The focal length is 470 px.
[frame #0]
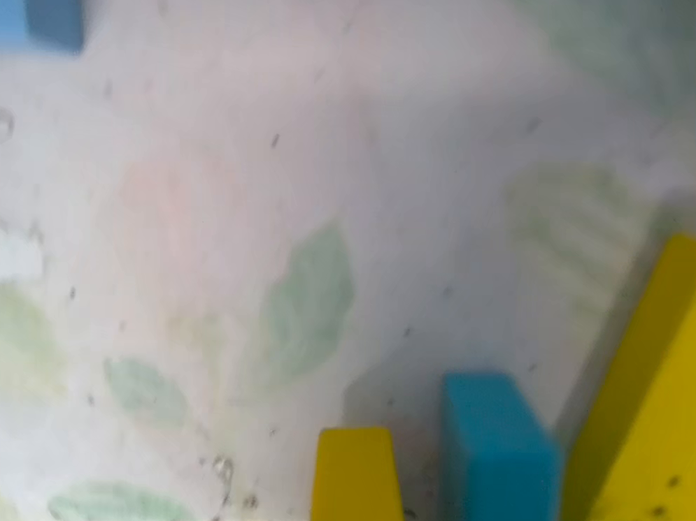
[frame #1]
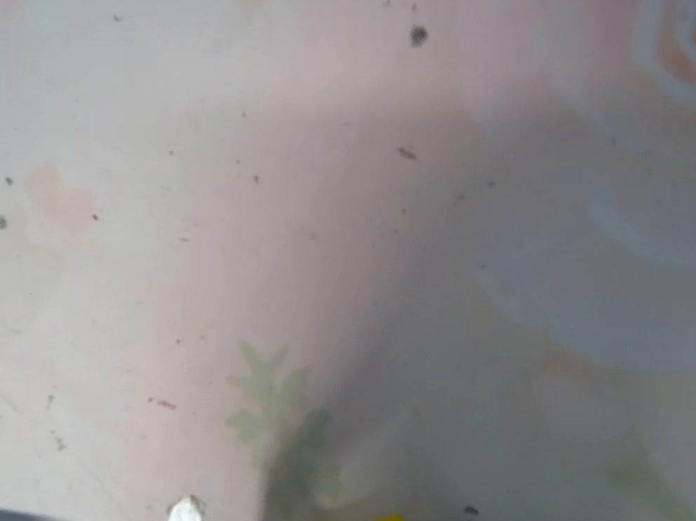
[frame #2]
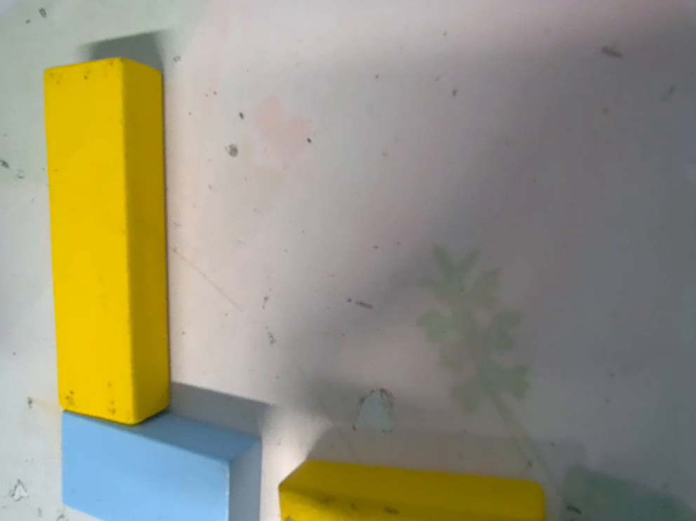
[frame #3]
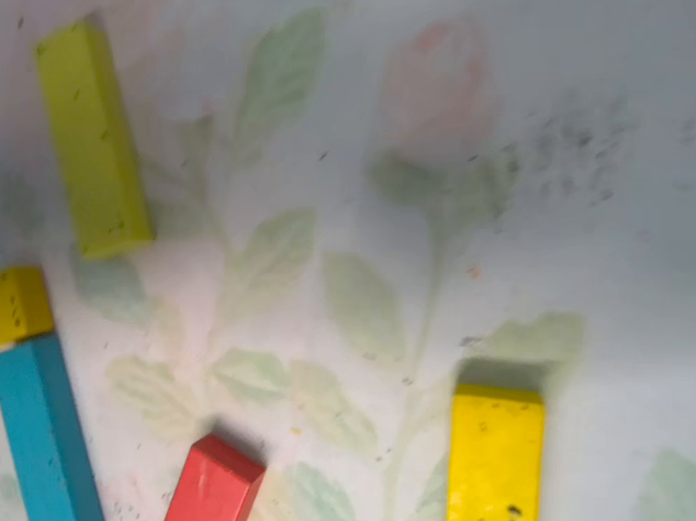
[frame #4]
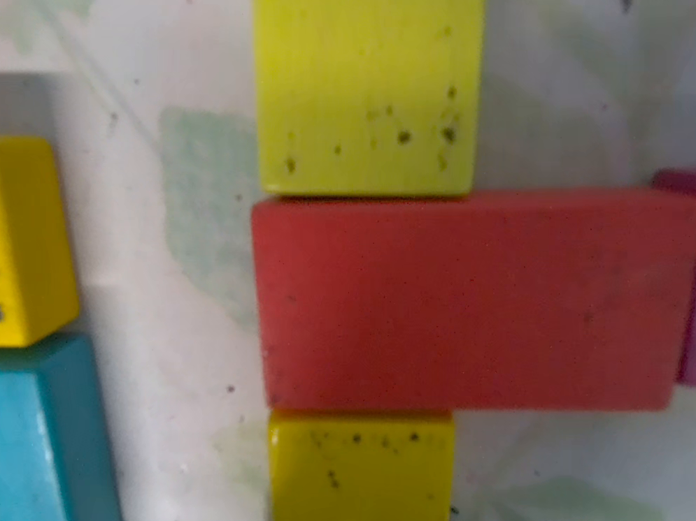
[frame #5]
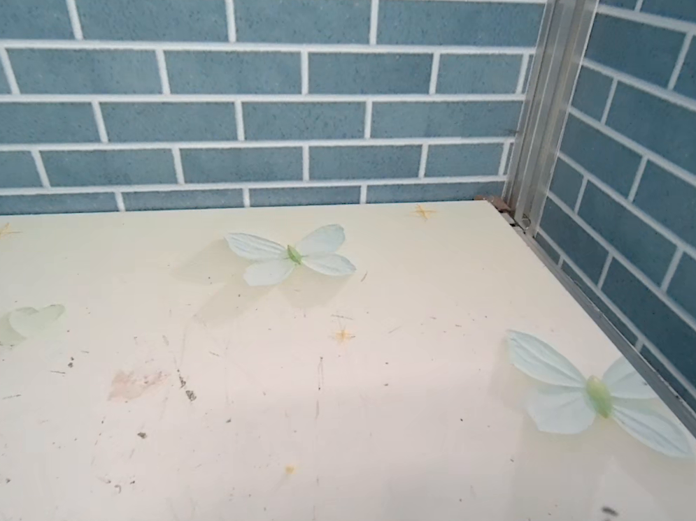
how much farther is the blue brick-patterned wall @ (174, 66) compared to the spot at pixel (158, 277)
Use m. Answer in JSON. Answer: {"estimate_m": 0.059}
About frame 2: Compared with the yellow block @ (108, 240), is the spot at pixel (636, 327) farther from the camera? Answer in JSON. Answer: {"estimate": false}
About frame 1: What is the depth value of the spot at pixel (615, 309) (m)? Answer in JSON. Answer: {"estimate_m": 0.090}
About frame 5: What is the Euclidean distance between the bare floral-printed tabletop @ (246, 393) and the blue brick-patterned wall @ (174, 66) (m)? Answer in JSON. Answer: {"estimate_m": 0.287}
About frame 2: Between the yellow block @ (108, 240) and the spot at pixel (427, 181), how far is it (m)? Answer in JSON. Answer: {"estimate_m": 0.084}
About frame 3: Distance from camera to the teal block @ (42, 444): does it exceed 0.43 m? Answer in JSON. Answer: {"estimate": false}
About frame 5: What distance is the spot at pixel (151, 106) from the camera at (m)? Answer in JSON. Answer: {"estimate_m": 0.427}
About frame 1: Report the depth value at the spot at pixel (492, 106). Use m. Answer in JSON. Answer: {"estimate_m": 0.090}
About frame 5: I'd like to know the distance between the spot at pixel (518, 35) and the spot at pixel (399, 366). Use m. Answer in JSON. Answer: {"estimate_m": 0.309}
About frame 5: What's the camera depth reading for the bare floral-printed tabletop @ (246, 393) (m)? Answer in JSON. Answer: {"estimate_m": 0.268}
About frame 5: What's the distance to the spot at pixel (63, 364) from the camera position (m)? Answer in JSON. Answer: {"estimate_m": 0.278}
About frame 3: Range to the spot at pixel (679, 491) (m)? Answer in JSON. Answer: {"estimate_m": 0.155}
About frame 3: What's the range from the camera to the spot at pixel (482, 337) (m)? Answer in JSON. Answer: {"estimate_m": 0.170}
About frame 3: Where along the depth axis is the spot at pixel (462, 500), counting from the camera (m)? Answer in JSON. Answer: {"estimate_m": 0.160}
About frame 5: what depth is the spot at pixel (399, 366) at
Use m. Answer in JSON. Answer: {"estimate_m": 0.293}
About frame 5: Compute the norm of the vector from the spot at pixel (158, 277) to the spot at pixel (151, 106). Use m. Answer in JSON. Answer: {"estimate_m": 0.163}
